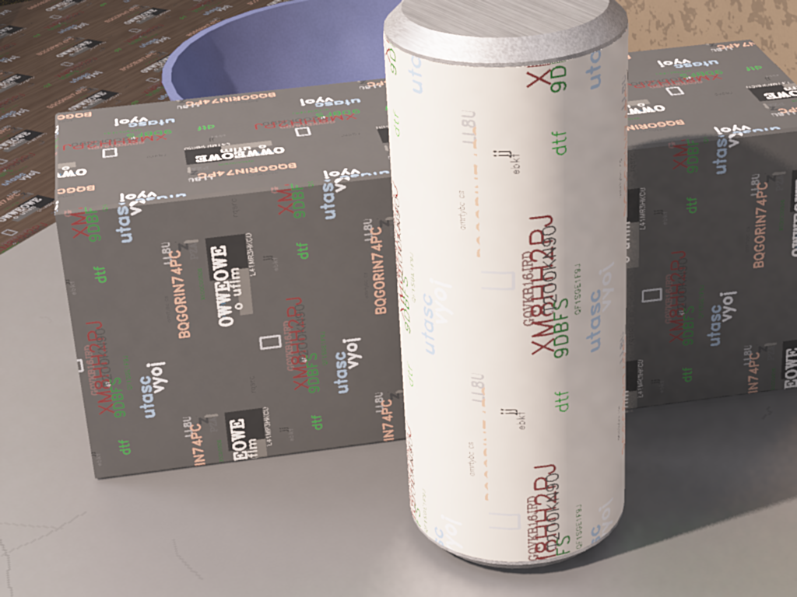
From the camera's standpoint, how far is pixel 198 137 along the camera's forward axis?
1.584 ft

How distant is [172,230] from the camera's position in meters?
0.452

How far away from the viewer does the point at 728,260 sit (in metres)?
0.483

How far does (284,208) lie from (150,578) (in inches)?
3.80

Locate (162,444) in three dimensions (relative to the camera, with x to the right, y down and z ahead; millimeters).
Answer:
(-62, 38, 480)

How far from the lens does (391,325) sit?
1.558 feet

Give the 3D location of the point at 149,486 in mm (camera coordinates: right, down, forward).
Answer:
(-65, 49, 478)

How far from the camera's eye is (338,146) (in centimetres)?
47.3

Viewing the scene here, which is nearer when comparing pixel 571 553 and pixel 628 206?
pixel 571 553

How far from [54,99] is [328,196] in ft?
7.053

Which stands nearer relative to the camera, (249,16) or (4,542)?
(4,542)

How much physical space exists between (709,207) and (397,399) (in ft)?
0.316

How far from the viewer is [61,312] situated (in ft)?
1.863

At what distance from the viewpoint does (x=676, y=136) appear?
0.467m

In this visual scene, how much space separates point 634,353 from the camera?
1.611 feet

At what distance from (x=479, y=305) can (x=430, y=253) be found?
0.63 inches

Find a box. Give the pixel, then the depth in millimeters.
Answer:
(296, 263), 462 millimeters
